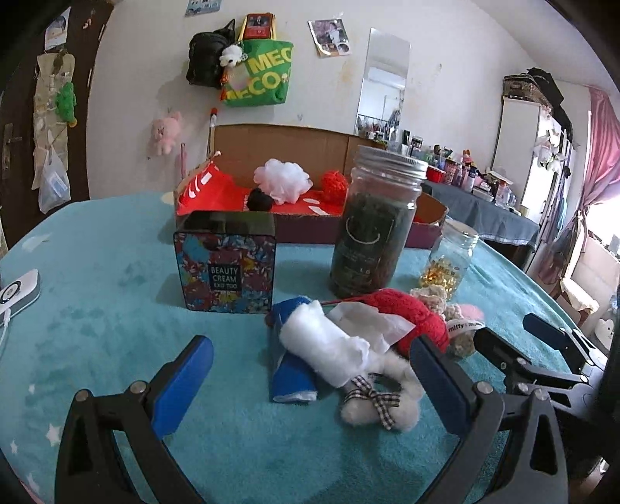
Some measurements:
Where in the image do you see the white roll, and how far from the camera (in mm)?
(322, 345), 120 millimetres

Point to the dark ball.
(259, 200)

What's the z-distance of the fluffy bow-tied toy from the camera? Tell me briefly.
The fluffy bow-tied toy sits 108 millimetres from the camera.

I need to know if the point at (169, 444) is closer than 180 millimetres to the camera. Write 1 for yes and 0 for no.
1

